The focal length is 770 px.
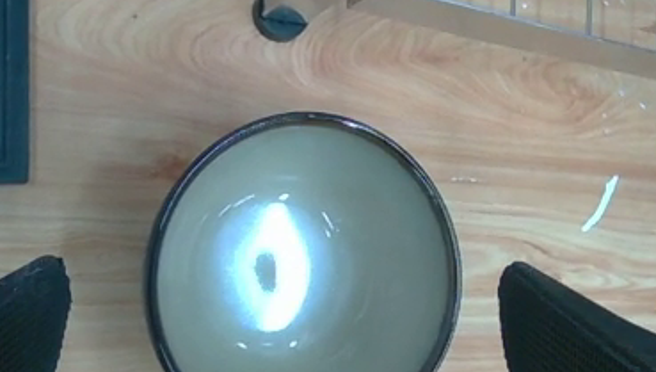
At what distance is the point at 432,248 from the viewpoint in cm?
28.0

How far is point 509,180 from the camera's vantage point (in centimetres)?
35.8

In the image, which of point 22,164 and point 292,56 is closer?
point 22,164

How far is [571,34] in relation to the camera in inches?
10.99

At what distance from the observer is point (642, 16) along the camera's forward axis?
39.5 cm

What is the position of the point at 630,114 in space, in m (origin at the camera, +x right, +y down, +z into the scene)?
(0.149, -0.035, 0.387)

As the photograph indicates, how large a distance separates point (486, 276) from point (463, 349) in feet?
0.112

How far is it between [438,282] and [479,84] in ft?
0.374

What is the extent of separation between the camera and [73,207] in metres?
0.283

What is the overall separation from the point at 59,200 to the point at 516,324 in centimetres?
19.6

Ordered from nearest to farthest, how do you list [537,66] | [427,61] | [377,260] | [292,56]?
[377,260] → [292,56] → [427,61] → [537,66]

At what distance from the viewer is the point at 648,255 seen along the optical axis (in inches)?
15.23

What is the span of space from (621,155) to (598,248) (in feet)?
0.156

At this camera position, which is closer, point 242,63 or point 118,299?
point 118,299

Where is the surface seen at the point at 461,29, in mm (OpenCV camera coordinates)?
(49, -58, 286)

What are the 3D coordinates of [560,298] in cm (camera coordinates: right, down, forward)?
(3.6, 1.8, 12.2)

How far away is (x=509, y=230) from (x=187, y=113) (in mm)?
156

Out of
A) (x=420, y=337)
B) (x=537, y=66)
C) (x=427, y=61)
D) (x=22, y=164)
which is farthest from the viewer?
(x=537, y=66)

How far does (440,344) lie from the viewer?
0.272 meters

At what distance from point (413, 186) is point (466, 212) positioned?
0.264 feet

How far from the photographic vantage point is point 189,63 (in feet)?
0.993

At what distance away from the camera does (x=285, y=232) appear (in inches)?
12.19

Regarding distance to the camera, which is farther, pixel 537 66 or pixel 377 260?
pixel 537 66
